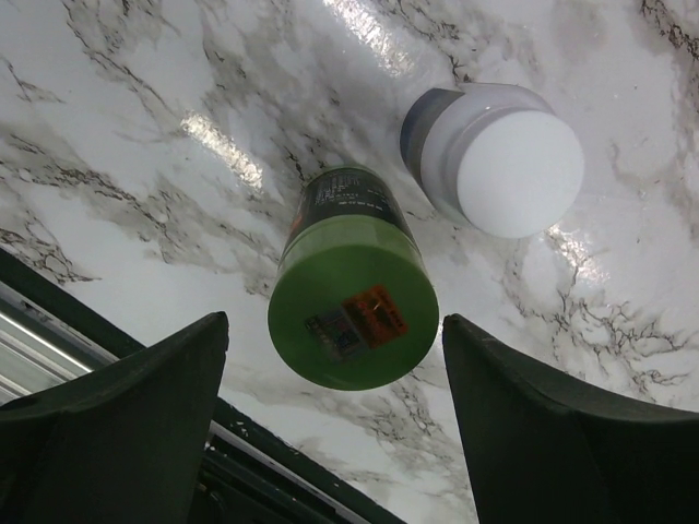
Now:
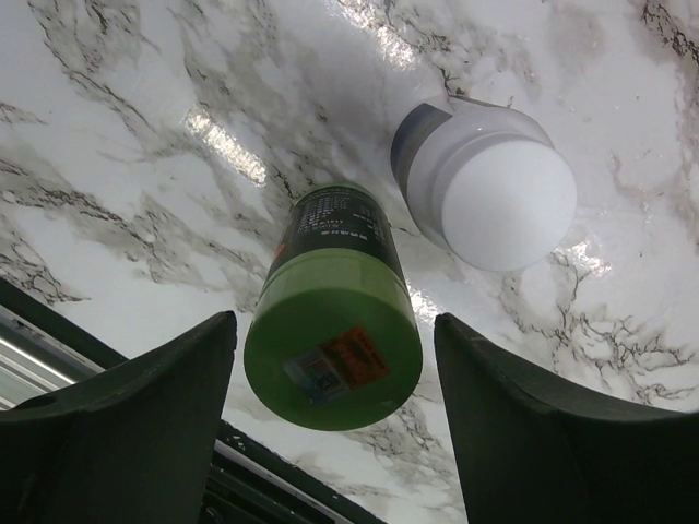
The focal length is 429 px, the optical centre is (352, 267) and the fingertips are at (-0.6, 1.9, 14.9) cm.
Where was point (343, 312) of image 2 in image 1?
[364, 269]
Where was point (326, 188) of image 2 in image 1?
[337, 169]
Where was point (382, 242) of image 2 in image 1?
[396, 215]
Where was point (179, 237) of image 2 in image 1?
[191, 218]
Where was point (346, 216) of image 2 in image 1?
[361, 191]
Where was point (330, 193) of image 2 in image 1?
[342, 173]
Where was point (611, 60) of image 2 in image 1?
[611, 50]
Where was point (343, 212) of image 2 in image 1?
[357, 188]
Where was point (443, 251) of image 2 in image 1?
[451, 232]
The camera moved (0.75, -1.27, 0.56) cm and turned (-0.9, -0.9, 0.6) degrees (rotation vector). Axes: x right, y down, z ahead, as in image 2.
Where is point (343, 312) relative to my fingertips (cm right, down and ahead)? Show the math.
Same point in image 1: (364, 269)
Lens distortion: small
Corrected for the turn = (364, 269) rotated by (0.9, 0.9, -0.6) degrees = (371, 262)
Parallax in y = 262 - 312 = -50 px
Pixels from centre = 262 - 267 = -5 px
Depth = (focal length * move down - pixels from centre * move ahead) / parallax = (429 * (-1.27) - (-5) * 0.56) / (-50) = (-544.83 - (-2.8)) / (-50) = -542.03 / (-50) = 10.8 cm
Right of the camera = (x - centre x) * depth / focal length = (343 - 352) * 10.8 / 429 = -0.2 cm
Down from the camera = (y - centre y) * depth / focal length = (312 - 267) * 10.8 / 429 = 1.1 cm
From the fingertips = (right, down, depth) - fingertips = (-0.2, 1.1, 10.8) - (-0.6, 1.9, 14.9) = (0.4, -0.8, -4.1) cm
Would closing now pinch that exact spot? no
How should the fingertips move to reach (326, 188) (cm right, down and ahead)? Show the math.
Same point in image 1: (337, 169)
Lens distortion: small
Corrected for the turn = (337, 169) rotated by (0.9, 0.9, -0.6) degrees = (343, 162)
Parallax in y = 162 - 188 = -26 px
Pixels from centre = 162 - 267 = -105 px
Depth = (focal length * move down - pixels from centre * move ahead) / parallax = (429 * (-1.27) - (-105) * 0.56) / (-26) = (-544.83 - (-58.8)) / (-26) = -486.03 / (-26) = 18.7 cm
Right of the camera = (x - centre x) * depth / focal length = (326 - 352) * 18.7 / 429 = -1.1 cm
Down from the camera = (y - centre y) * depth / focal length = (188 - 267) * 18.7 / 429 = -3.4 cm
From the fingertips = (right, down, depth) - fingertips = (-1.1, -3.4, 18.7) - (-0.6, 1.9, 14.9) = (-0.5, -5.3, 3.8) cm
Would closing now pinch that exact spot? no
